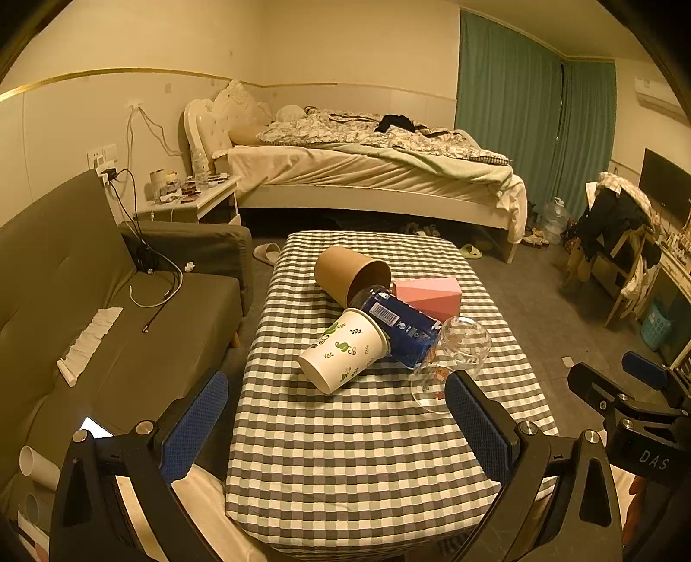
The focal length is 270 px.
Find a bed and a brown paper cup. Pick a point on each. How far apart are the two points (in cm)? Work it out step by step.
Bed: pixel (367, 173), depth ≈ 133.1 cm
Brown paper cup: pixel (346, 270), depth ≈ 34.8 cm
Gap in the image plane ≈ 65.7 cm
Depth gap = 133.1 - 34.8 = 98.3 cm
Total distance = √(gap in the image plane² + depth gap²) = √(65.7² + 98.3²) = 118.2 cm
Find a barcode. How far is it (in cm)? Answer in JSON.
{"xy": [384, 313], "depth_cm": 30.6}
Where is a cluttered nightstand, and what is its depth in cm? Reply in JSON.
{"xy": [190, 194], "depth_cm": 99.5}
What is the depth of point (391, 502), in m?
0.187
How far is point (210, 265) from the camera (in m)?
0.819
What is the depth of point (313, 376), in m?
0.264
